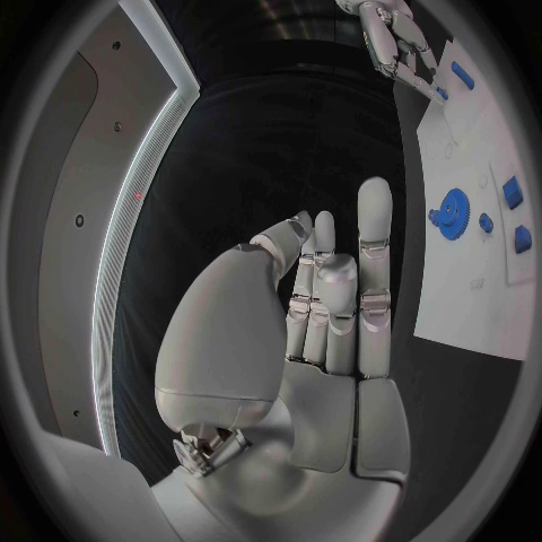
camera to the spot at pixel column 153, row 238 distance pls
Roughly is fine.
0.88m
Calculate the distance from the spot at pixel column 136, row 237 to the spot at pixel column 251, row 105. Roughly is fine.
1.23m
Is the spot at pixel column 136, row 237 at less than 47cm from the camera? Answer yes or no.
No
